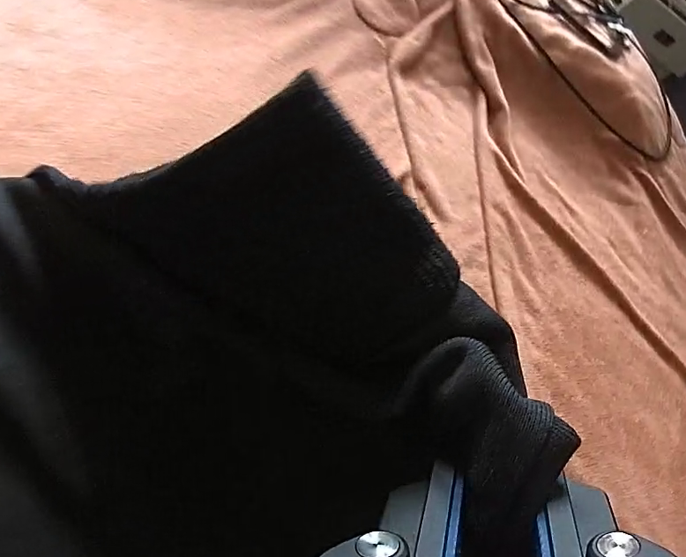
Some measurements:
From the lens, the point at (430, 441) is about 114 mm away.
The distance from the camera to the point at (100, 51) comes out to 243 mm.
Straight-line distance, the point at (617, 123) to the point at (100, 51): 402 mm.
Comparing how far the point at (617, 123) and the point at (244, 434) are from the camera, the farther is the point at (617, 123).
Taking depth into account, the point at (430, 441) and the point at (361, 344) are 26 mm apart.
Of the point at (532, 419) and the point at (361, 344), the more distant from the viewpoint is the point at (361, 344).
